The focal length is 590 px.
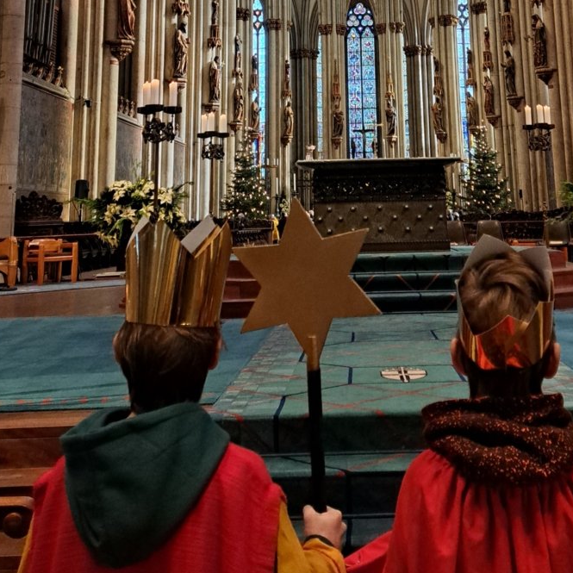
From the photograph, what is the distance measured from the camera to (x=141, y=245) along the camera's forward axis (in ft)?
3.16

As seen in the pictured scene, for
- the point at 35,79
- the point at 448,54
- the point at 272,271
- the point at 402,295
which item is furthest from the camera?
the point at 448,54

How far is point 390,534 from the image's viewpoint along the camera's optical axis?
1056 mm

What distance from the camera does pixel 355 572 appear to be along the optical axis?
3.83ft

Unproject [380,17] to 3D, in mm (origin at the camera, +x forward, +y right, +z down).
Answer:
(25585, 4254, -12202)

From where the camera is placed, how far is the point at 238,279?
5440 mm

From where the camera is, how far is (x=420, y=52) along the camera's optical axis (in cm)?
2725

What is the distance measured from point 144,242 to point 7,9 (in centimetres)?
1063

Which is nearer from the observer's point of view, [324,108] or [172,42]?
[172,42]

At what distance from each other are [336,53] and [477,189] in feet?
46.0

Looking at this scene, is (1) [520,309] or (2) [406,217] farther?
(2) [406,217]

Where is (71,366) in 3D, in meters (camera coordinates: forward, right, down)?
(3.53, -1.21, 0.45)

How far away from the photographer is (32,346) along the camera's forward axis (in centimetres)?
419

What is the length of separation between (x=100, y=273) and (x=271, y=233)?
3580 mm

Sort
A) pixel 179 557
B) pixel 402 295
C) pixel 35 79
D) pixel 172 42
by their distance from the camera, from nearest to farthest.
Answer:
1. pixel 179 557
2. pixel 402 295
3. pixel 35 79
4. pixel 172 42

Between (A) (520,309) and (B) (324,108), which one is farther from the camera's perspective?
(B) (324,108)

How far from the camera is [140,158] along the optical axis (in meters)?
15.9

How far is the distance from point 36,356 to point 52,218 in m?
7.60

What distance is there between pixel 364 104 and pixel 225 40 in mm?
8520

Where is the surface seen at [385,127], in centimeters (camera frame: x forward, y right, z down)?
(2340, 408, -652)

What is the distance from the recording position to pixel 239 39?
74.7ft

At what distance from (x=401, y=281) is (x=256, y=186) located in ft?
39.7

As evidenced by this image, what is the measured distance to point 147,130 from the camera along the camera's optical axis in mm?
7183
